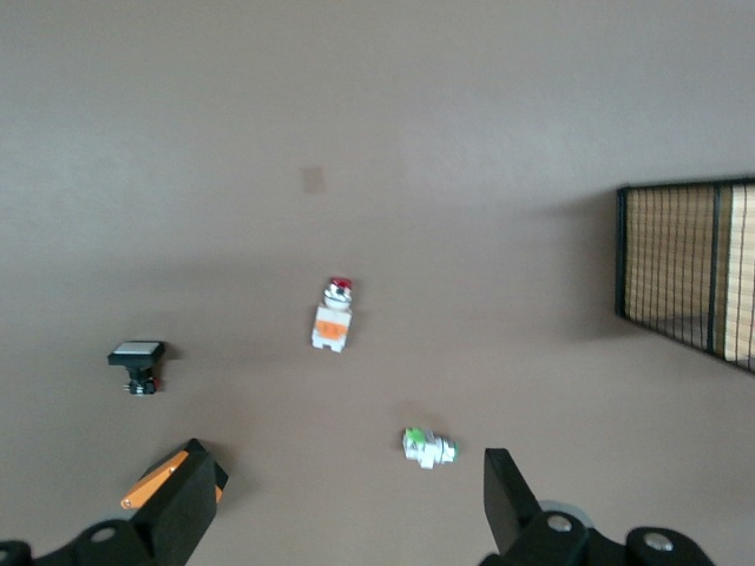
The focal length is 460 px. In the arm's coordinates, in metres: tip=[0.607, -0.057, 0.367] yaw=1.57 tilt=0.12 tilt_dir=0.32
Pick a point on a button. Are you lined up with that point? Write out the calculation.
Button: pixel (335, 317)
Spot straight below the gripper: (360, 278)
Offset right in the image: about -0.029 m
Offset up in the image: about -0.039 m
Image right, in the arm's axes = (cos(yaw), sin(yaw)) = (cos(1.57), sin(1.57)) = (0.001, 1.000)
Image up, in the arm's axes = (-sin(yaw), cos(yaw)) = (-1.000, 0.001)
Move = offset right * image right + offset up * image up = -0.029 * (0.001, 1.000) + (-0.039) * (-1.000, 0.001) = (0.039, -0.029) m
New position = tip + move = (0.607, -0.057) + (0.039, -0.029) = (0.646, -0.086) m
Distance to move = sqrt(0.039^2 + (-0.029)^2) = 0.049 m
Lined up (within 0.02 m)? 0.049 >= 0.02, so no
